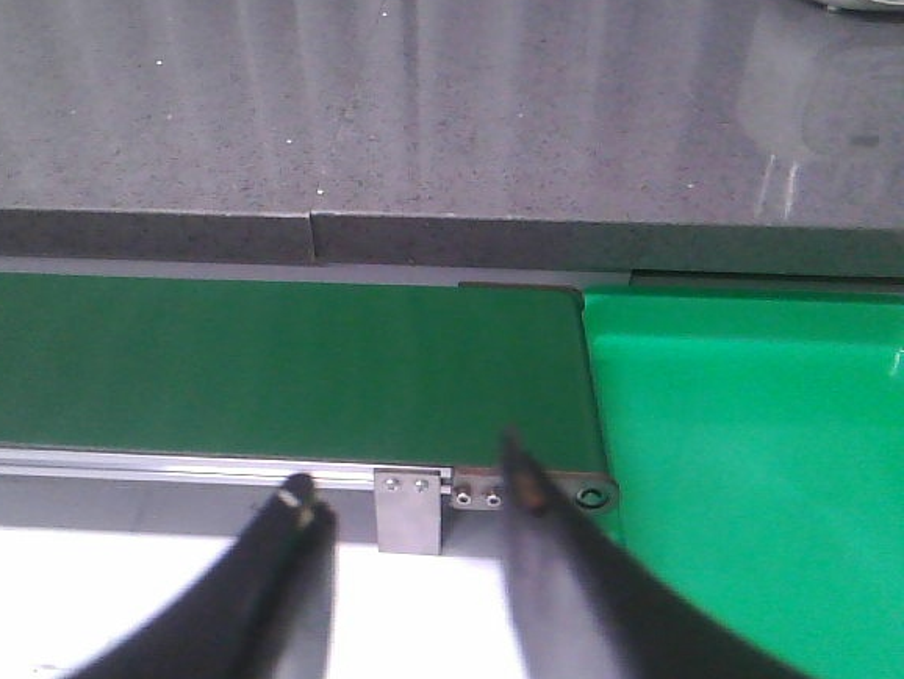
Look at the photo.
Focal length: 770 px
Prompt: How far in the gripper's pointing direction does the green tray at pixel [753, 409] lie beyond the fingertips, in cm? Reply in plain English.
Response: The forward offset of the green tray at pixel [753, 409] from the gripper's fingertips along the gripper's axis is 35.2 cm.

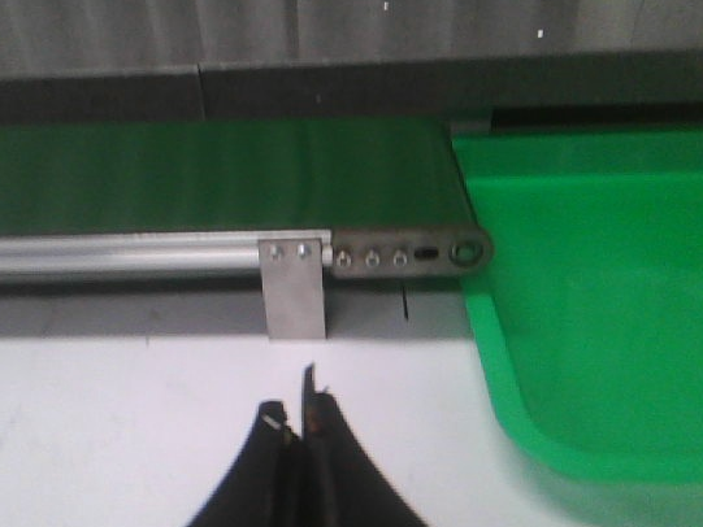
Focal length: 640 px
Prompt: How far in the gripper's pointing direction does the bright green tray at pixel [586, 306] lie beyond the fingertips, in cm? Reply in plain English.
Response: The forward offset of the bright green tray at pixel [586, 306] from the gripper's fingertips along the gripper's axis is 25.2 cm.

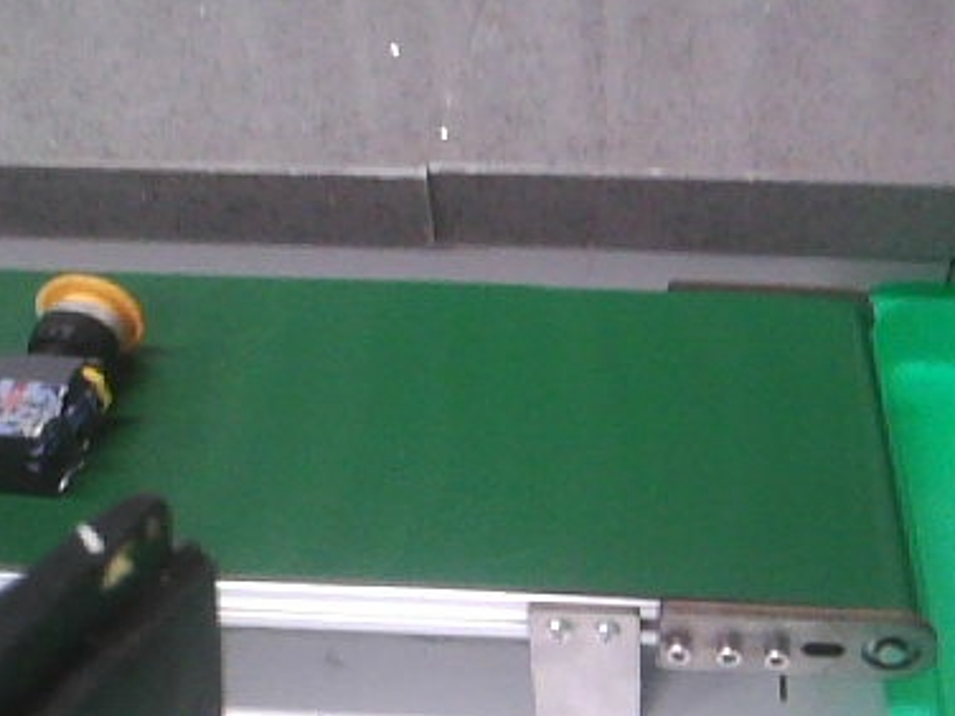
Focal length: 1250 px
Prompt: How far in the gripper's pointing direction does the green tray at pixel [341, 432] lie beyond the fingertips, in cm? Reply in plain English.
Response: The forward offset of the green tray at pixel [341, 432] from the gripper's fingertips along the gripper's axis is 28.1 cm.

